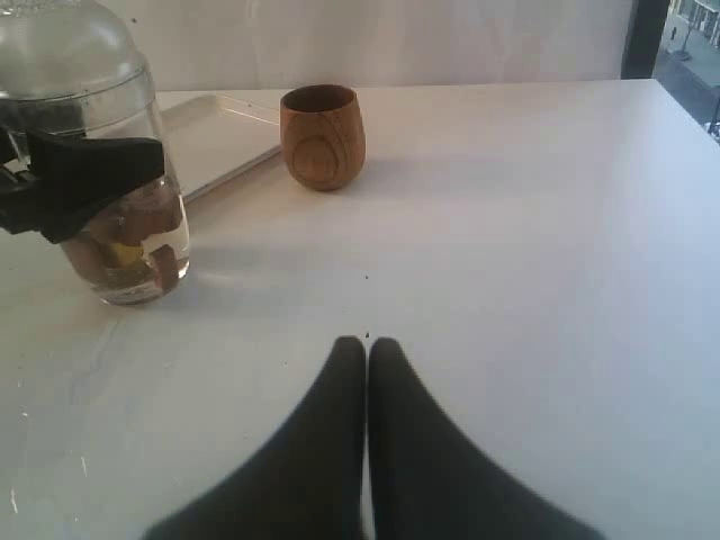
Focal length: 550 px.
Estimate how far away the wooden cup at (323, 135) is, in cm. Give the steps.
Physical size ≈ 9.0 cm
Edges: (323, 84), (323, 190)
Apparent size = 190 - 84 = 106 px
Depth = focal length * physical size / apparent size = 550 * 9.0 / 106 = 46.7 cm
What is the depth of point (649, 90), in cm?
62.5
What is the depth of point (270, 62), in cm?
68.0
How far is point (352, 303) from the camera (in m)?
0.360
